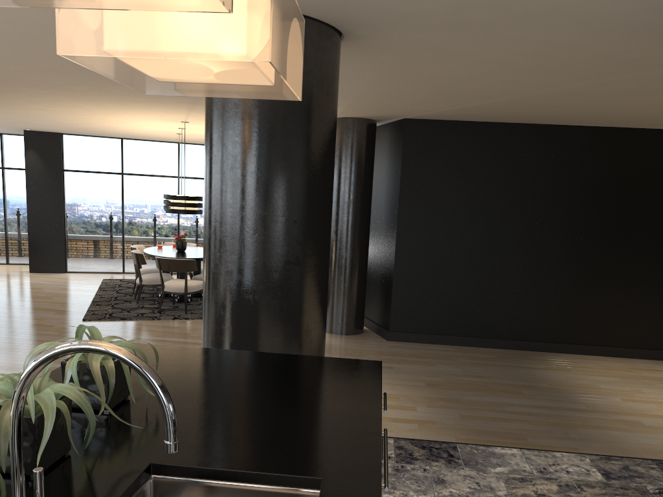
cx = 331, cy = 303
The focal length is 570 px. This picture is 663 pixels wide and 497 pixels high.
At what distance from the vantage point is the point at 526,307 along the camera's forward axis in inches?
278

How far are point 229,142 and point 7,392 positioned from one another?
2.20 meters

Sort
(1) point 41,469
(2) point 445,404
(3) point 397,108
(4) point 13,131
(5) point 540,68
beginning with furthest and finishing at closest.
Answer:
(4) point 13,131 → (3) point 397,108 → (2) point 445,404 → (5) point 540,68 → (1) point 41,469

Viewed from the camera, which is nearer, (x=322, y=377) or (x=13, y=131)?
(x=322, y=377)

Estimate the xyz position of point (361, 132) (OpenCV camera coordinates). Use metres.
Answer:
(0.37, -2.10, 7.02)

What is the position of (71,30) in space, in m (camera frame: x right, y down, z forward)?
(-0.65, -0.68, 1.42)

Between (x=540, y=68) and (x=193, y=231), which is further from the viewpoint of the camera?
(x=193, y=231)

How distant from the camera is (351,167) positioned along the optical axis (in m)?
7.09

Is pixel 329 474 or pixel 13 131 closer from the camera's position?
pixel 329 474

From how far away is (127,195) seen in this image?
11.7 meters

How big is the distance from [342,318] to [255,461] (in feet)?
19.7

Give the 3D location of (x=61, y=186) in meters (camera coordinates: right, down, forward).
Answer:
(-5.30, -2.28, 11.20)

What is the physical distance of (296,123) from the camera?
10.9 ft

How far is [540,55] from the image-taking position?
379 cm

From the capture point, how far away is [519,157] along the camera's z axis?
6776 millimetres

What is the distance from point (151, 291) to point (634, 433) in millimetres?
7723

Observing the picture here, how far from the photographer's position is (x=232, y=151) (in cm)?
323

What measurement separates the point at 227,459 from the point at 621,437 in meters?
4.06

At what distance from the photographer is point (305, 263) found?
11.6 feet

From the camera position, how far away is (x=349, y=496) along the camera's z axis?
1.28m

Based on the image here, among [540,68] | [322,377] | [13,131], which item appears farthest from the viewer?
[13,131]

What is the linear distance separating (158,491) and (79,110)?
7574mm

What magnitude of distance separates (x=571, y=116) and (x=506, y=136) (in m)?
0.81
